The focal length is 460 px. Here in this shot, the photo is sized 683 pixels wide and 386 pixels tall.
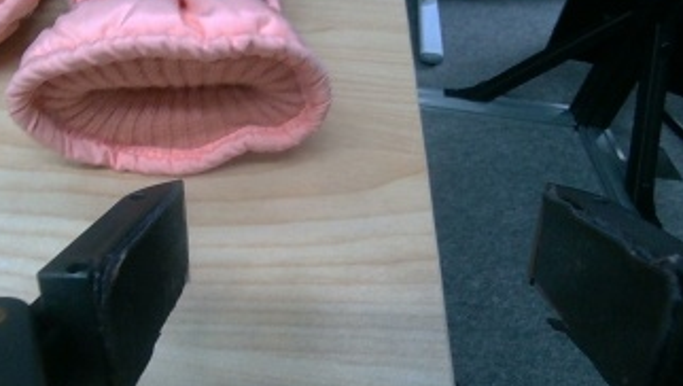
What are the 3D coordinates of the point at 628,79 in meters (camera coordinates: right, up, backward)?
(0.686, 0.272, -1.140)

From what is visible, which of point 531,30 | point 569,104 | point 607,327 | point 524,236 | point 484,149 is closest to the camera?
point 607,327

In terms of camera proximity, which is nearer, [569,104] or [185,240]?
[185,240]

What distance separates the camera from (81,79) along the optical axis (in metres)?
0.13

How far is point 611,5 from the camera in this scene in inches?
43.31

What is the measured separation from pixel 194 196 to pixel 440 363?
0.10m

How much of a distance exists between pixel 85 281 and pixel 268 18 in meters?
0.10

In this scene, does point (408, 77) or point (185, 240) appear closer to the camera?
point (185, 240)

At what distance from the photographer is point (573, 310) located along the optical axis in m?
0.09

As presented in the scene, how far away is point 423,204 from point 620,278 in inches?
3.63

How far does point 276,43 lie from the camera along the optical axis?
0.436 ft

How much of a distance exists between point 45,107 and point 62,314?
0.10m

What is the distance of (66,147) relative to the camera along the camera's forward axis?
14.6 centimetres

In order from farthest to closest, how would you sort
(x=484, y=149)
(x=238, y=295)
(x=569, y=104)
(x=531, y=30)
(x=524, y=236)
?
(x=531, y=30) → (x=569, y=104) → (x=484, y=149) → (x=524, y=236) → (x=238, y=295)

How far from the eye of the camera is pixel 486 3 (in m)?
1.73

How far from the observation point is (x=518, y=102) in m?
1.27

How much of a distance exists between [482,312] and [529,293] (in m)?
0.11

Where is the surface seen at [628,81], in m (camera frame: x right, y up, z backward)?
(0.687, 0.268, -1.143)

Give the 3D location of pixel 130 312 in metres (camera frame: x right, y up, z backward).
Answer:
(-0.033, -0.019, -0.070)

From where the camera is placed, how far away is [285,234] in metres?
0.15

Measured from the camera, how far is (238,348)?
123 millimetres
